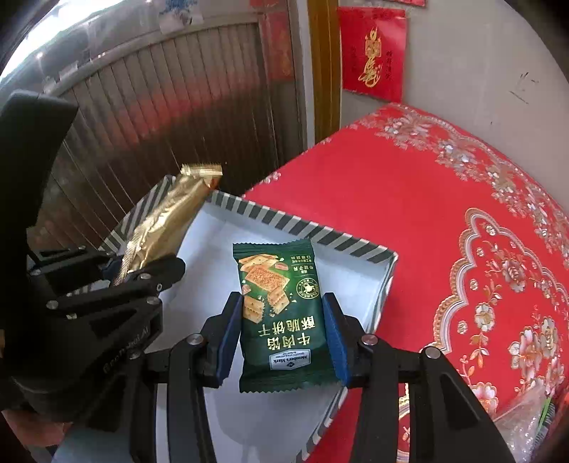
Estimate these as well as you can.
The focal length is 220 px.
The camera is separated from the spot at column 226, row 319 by 8.8 cm.
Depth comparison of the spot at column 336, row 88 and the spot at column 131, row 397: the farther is the spot at column 336, row 88.
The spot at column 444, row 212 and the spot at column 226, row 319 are 23.2 cm apart.
